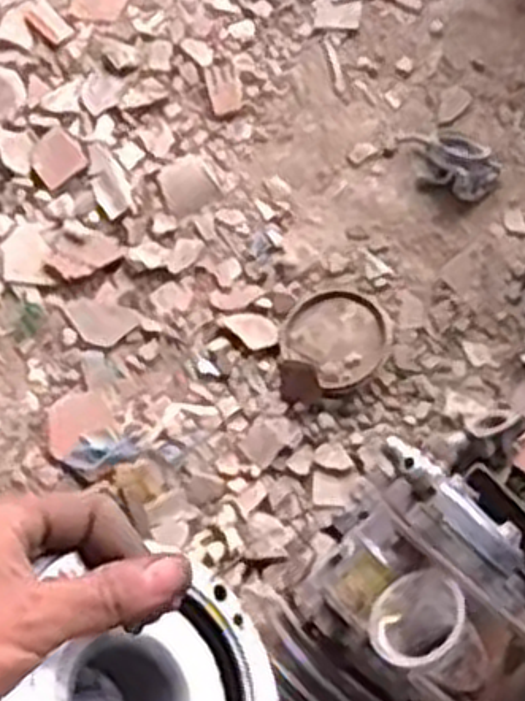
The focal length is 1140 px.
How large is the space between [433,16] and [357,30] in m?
0.109

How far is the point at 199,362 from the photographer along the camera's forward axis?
59.21 inches

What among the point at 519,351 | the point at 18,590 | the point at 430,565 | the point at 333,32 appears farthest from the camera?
the point at 333,32

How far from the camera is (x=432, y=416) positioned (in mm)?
1437

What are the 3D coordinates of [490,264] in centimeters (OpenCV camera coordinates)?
(30.0, -11.4, 147.3)

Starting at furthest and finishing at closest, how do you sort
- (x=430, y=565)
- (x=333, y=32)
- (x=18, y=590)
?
(x=333, y=32), (x=430, y=565), (x=18, y=590)

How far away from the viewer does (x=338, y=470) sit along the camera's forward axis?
1435 millimetres

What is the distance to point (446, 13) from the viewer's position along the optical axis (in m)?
1.581

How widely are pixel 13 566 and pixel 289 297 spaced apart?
110.8 centimetres

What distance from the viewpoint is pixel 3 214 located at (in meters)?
1.573

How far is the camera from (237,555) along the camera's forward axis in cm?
141.4

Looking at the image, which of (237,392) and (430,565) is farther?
(237,392)

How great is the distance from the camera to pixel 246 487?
4.749 feet

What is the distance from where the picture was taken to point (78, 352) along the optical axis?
151.6 cm

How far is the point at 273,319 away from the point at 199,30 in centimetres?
44.0

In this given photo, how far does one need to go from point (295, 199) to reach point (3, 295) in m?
0.407

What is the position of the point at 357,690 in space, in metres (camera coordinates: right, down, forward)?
(0.072, 0.254, 0.851)

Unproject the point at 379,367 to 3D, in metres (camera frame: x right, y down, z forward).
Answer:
(0.151, 0.021, 1.452)

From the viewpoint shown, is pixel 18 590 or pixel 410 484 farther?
pixel 410 484

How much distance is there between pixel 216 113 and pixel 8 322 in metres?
0.400

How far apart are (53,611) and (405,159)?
3.968 feet

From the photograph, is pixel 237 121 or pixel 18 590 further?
pixel 237 121

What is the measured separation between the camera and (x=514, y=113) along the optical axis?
5.054 ft
